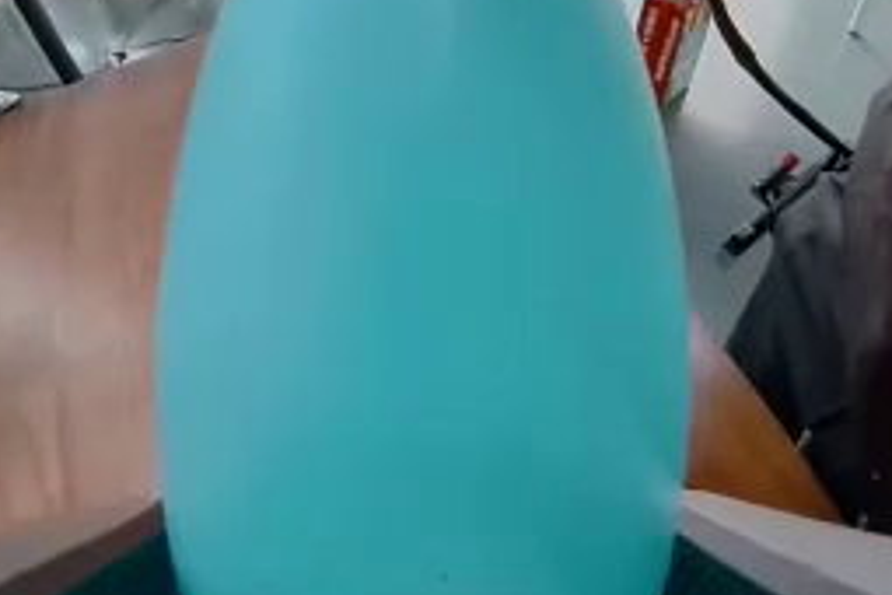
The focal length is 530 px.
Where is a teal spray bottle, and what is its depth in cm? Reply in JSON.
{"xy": [425, 383], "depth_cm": 6.5}
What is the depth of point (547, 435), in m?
0.067
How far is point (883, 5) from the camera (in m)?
1.906
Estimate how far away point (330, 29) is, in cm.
6.6
